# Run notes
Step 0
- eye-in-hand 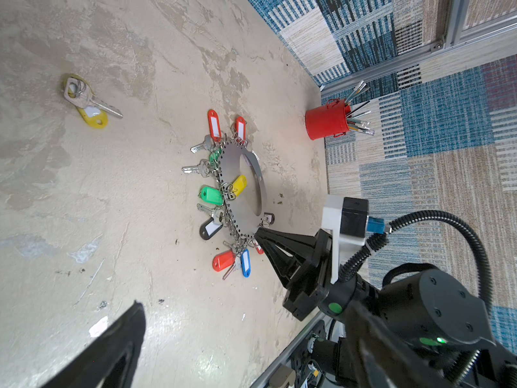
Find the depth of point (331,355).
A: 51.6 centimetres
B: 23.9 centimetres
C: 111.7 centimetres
A
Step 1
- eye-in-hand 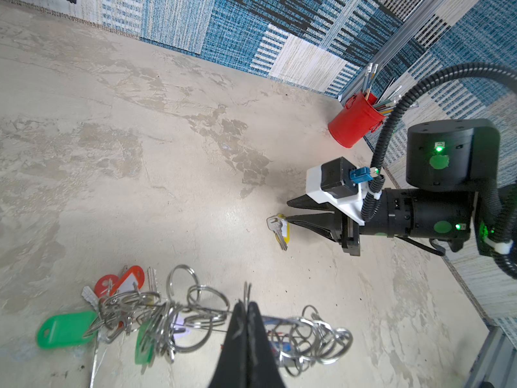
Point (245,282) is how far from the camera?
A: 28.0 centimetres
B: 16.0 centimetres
A
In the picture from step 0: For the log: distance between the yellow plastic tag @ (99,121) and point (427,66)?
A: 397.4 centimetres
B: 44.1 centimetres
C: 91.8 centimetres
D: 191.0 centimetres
C
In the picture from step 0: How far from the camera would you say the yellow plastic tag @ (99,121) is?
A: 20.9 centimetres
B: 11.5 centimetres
A
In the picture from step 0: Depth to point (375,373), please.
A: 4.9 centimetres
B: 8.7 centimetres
B
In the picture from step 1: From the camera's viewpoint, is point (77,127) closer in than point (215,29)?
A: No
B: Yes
B
